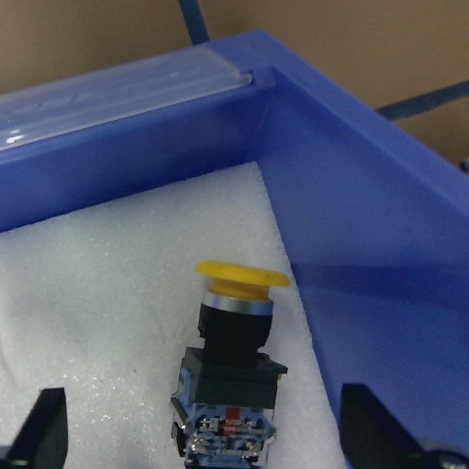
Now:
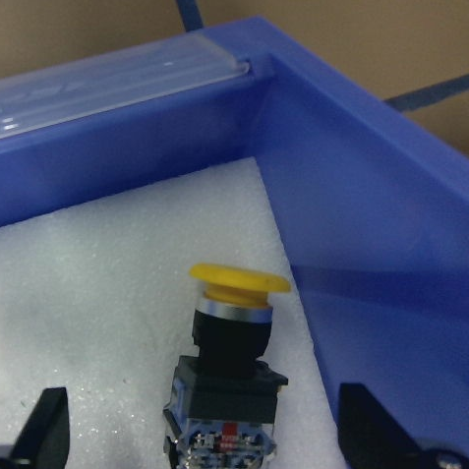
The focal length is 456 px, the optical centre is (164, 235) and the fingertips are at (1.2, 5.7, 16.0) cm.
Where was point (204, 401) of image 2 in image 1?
[209, 387]
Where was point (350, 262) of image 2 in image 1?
[345, 258]
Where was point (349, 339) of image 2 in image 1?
[345, 332]
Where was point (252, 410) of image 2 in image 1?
[253, 396]
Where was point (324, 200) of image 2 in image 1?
[322, 201]
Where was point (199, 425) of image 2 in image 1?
[204, 409]
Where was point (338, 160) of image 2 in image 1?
[334, 165]
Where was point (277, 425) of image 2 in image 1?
[277, 412]
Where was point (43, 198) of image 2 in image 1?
[59, 200]
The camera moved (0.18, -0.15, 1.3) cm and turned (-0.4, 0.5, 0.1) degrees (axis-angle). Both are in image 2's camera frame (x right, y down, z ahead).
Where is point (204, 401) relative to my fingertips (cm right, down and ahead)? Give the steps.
Match in image 1: (209, 387)
Lens distortion: small, but the parallax is too slight for a reliable depth
Estimated depth ~ 15.8 cm
Right of the camera = (x - centre x) * depth / focal length = (204 - 164) * 15.8 / 456 = 1.4 cm
Down from the camera = (y - centre y) * depth / focal length = (401 - 235) * 15.8 / 456 = 5.8 cm
From the fingertips = (right, down, depth) - fingertips = (1.4, 5.8, 15.8) - (1.2, 5.7, 16.0) = (0.2, 0.1, -0.2) cm
Between the fingers? yes
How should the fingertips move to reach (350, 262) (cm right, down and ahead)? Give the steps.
Match in image 1: (345, 258)
Lens distortion: small
Corrected for the turn = (345, 258) rotated by (0.4, -0.5, -0.1) degrees = (340, 254)
Shift in x = 340 - 350 = -10 px
Pixels from centre = 340 - 164 = 176 px
Depth = (focal length * move right - pixels from centre * move ahead) / shift = (456 * 0.18 - 176 * 1.3) / (-10) = (82.08 - 228.8) / (-10) = -146.72 / (-10) = 14.7 cm
Right of the camera = (x - centre x) * depth / focal length = (350 - 164) * 14.7 / 456 = 6.0 cm
Down from the camera = (y - centre y) * depth / focal length = (262 - 235) * 14.7 / 456 = 0.9 cm
From the fingertips = (right, down, depth) - fingertips = (6.0, 0.9, 14.7) - (1.2, 5.7, 16.0) = (4.8, -4.8, -1.3) cm
Between the fingers? no
